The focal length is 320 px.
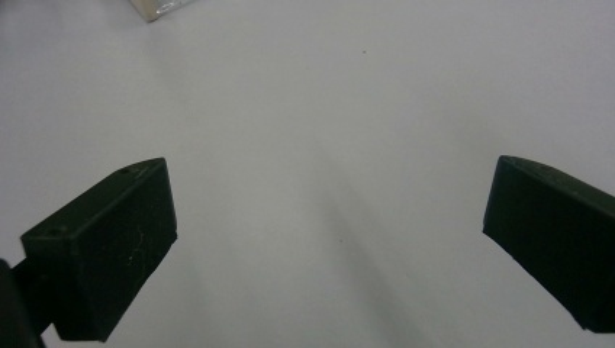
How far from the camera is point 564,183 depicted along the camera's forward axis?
7.2cm

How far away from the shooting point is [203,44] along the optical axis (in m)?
0.267

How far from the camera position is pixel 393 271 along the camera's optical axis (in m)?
0.174

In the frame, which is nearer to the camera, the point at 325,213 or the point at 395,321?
the point at 395,321

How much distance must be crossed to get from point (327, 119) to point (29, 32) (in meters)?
0.297

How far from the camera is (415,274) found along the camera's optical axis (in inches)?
6.77

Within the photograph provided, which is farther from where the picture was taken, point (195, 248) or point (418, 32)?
point (418, 32)

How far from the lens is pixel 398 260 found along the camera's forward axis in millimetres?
176

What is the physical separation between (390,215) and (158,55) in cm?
22.9

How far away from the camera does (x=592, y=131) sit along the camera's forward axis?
0.655 ft

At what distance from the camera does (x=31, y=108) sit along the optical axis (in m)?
0.249

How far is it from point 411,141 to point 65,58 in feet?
0.976

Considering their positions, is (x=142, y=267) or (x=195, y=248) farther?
(x=195, y=248)

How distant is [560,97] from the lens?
21.4 centimetres

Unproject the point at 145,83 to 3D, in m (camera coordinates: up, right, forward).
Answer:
(0.074, -0.129, 0.252)

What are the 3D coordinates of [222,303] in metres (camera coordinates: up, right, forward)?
(-0.071, -0.046, 0.173)
